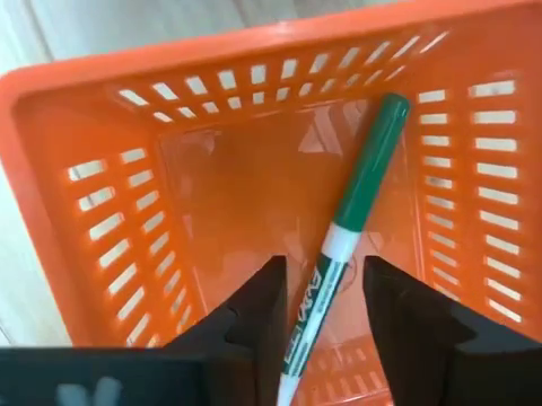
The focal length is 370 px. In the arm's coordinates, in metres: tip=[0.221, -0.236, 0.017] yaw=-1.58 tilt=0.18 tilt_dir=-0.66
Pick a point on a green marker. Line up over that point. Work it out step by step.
Green marker: at (348, 230)
Going straight down, the gripper lands at: (310, 237)
Gap right in the picture ≈ 0.012 m
Gap up in the picture ≈ 0.006 m
Picture right, in the arm's axes = (cos(yaw), sin(yaw)) = (cos(-1.58), sin(-1.58)) = (-0.009, -1.000)
Picture up, in the arm's axes = (-sin(yaw), cos(yaw)) = (1.000, -0.009)
Move = gap right × picture right + gap up × picture up = 0.012 × (-0.009, -1.000) + 0.006 × (1.000, -0.009) = (0.006, -0.012) m
Goal = tip + move = (0.221, -0.236) + (0.006, -0.012) = (0.227, -0.248) m
Distance to move = √(0.006² + (-0.012)²) = 0.013 m
Lined up to begin with (within 0.02 m)? 0.013 < 0.02, so yes
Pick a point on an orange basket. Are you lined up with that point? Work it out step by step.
Orange basket: at (76, 209)
Going straight down, the gripper lands at: (310, 237)
Gap right in the picture ≈ -0.059 m
Gap up in the picture ≈ 0.023 m
Picture right, in the arm's axes = (cos(yaw), sin(yaw)) = (cos(-1.58), sin(-1.58)) = (-0.009, -1.000)
Picture up, in the arm's axes = (-sin(yaw), cos(yaw)) = (1.000, -0.009)
Move = gap right × picture right + gap up × picture up = -0.059 × (-0.009, -1.000) + 0.023 × (1.000, -0.009) = (0.024, 0.059) m
Goal = tip + move = (0.221, -0.236) + (0.024, 0.059) = (0.245, -0.177) m
Distance to move = √(0.024² + 0.059²) = 0.064 m
Lined up (within 0.02 m)? 0.064 ≥ 0.02, so no
